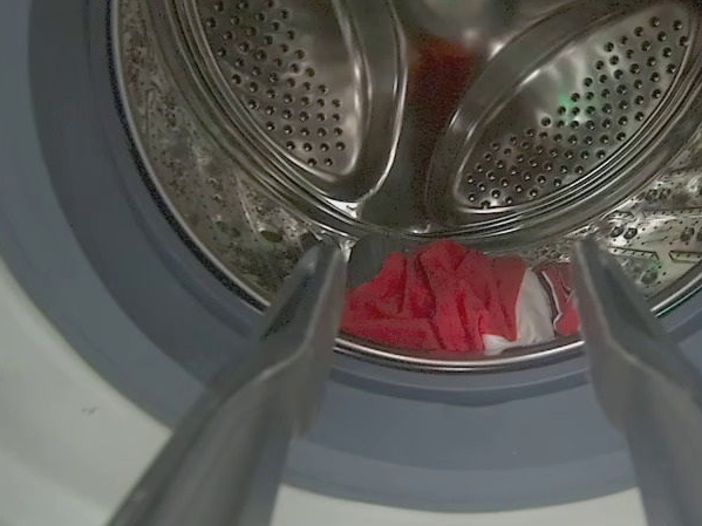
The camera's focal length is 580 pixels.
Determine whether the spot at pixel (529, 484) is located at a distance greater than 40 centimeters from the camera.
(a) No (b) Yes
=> a
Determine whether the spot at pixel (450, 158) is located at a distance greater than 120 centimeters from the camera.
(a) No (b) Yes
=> a
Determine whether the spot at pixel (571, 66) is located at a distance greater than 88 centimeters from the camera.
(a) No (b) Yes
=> a
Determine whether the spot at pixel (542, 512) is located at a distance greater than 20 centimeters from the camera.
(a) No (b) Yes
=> b
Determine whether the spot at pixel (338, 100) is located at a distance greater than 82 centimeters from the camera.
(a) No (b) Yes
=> a
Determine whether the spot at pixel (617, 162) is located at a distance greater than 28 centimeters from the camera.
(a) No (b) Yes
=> b
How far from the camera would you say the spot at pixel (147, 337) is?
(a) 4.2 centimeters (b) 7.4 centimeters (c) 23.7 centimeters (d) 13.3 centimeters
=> c
